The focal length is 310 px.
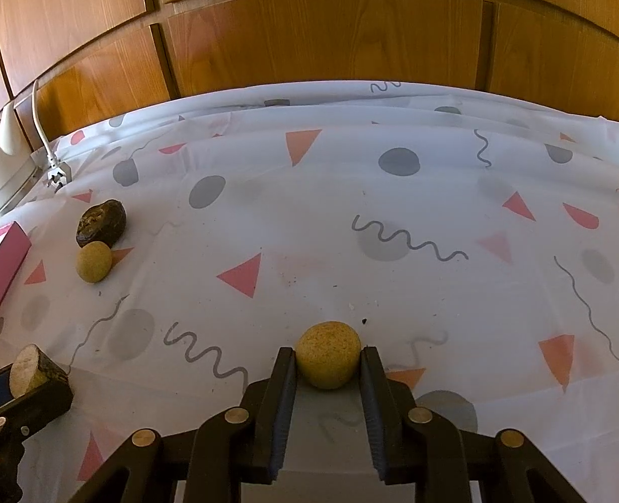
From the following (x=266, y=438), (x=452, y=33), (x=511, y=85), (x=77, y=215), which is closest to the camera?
(x=266, y=438)

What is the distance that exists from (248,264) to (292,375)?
0.076 m

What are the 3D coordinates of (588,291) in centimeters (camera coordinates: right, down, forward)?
(15.9, 1.9, 12.3)

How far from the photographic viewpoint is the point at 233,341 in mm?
133

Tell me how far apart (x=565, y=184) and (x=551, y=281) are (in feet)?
0.372

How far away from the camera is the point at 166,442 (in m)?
0.067

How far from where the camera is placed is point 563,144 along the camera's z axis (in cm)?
23.0

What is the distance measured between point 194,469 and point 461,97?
1.226ft

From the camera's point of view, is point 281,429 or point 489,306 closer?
point 281,429

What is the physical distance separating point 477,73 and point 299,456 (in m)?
0.394

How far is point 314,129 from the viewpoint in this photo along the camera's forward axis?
210mm

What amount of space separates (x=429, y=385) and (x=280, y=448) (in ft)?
0.218

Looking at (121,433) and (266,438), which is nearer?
(266,438)

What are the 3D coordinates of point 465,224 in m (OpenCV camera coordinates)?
(0.092, -0.017, 0.167)

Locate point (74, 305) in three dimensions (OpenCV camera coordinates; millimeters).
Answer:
(-152, 31, 155)

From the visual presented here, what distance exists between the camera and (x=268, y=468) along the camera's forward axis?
0.197 feet

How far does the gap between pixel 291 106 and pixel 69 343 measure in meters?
0.291

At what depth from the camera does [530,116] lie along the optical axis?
262mm

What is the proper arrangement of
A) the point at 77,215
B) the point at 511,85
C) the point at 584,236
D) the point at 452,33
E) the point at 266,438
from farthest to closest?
the point at 511,85 > the point at 452,33 > the point at 77,215 > the point at 584,236 > the point at 266,438

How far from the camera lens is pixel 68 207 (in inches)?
9.03

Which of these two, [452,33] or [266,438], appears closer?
[266,438]

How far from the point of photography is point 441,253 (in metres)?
0.156

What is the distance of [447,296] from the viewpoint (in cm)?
13.6
